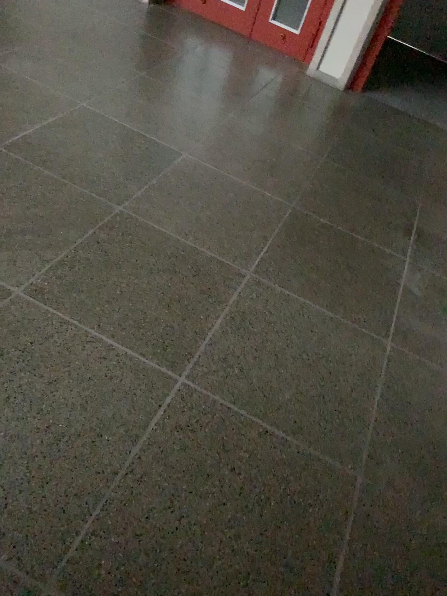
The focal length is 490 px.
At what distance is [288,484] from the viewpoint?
1.54m

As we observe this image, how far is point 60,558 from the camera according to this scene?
1238 mm

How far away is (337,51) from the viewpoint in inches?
160

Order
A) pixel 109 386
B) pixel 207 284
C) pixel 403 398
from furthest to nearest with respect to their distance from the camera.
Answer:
pixel 207 284
pixel 403 398
pixel 109 386

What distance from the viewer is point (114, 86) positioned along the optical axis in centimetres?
316

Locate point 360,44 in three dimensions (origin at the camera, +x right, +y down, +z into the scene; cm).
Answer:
(111, -199, 396)

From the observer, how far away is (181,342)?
6.02 feet

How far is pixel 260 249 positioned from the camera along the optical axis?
7.78ft

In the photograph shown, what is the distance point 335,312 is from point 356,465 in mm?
725

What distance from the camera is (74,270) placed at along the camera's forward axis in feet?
6.39

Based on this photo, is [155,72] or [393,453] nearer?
[393,453]

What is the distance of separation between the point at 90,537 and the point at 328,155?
9.01 ft

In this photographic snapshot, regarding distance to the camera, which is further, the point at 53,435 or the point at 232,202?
the point at 232,202

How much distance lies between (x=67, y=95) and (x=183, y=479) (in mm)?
2378

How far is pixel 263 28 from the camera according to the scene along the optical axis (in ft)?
14.5

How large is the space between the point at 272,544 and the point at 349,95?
3.88 m

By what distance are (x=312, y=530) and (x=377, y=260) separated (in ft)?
4.92

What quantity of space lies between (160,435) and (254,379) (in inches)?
16.5

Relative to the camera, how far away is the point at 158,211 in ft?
7.73

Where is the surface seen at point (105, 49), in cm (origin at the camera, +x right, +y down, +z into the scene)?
(-84, -173, 351)

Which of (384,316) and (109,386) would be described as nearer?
(109,386)

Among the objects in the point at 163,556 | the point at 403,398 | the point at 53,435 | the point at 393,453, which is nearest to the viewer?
the point at 163,556

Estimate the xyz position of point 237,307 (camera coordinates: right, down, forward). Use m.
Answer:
(0.06, 0.06, 2.05)
